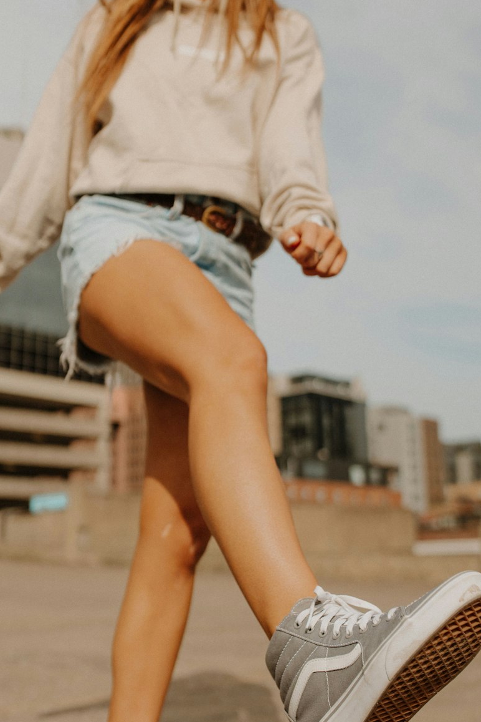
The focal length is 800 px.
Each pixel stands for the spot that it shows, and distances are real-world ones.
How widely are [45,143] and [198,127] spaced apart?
391mm

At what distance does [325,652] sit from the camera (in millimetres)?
1059

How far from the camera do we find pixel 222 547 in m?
1.20

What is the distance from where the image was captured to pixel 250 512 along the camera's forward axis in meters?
1.19

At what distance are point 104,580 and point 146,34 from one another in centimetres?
984

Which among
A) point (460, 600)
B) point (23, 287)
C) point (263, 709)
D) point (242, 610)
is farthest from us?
point (23, 287)

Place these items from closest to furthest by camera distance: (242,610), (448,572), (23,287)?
1. (242,610)
2. (448,572)
3. (23,287)

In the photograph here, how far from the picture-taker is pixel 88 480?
63.6 meters

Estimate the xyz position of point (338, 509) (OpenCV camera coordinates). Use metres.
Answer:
(1.90, 2.89, 15.67)

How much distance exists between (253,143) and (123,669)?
1.14 metres

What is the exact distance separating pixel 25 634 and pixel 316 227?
4137mm

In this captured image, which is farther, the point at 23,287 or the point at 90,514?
the point at 23,287

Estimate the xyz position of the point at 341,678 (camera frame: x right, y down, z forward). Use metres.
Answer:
(0.13, 0.41, 1.04)

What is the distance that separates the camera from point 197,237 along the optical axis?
1604mm

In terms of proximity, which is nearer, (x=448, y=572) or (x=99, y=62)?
(x=99, y=62)

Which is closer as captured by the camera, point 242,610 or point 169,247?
point 169,247

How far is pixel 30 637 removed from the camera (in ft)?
15.4

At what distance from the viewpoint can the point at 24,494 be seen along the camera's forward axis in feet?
193

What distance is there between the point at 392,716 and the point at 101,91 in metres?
1.38

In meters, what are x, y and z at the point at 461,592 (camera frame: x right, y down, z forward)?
(0.28, 0.29, 1.00)

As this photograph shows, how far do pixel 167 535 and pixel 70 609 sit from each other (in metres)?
5.27

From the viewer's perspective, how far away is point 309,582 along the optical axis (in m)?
1.13

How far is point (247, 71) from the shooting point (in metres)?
1.79
